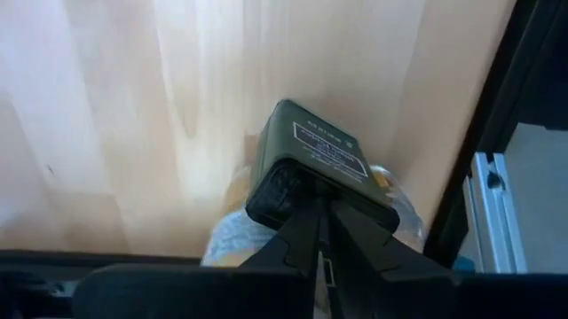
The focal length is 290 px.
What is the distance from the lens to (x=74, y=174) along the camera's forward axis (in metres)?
0.196

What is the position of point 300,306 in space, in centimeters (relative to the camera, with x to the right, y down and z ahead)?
(0.2, 2.0, 4.0)

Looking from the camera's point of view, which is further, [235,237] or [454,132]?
[454,132]

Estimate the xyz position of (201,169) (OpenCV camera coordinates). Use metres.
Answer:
(-0.057, 0.005, 0.195)

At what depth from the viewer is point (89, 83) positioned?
167mm

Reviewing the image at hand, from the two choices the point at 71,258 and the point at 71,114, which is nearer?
the point at 71,114

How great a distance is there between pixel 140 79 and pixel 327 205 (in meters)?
0.134

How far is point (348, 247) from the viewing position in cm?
7.5

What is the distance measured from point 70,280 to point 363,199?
22.8cm

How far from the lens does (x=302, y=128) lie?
13.6 cm

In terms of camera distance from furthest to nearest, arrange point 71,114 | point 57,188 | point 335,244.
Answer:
point 57,188, point 71,114, point 335,244

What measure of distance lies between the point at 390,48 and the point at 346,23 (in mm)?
29

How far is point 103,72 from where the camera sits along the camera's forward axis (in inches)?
6.45

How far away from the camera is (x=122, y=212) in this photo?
0.212 metres

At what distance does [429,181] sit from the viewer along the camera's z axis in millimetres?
203

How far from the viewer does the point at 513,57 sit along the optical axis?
0.159 metres

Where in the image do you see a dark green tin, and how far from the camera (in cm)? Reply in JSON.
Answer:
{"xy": [312, 166], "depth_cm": 10.7}
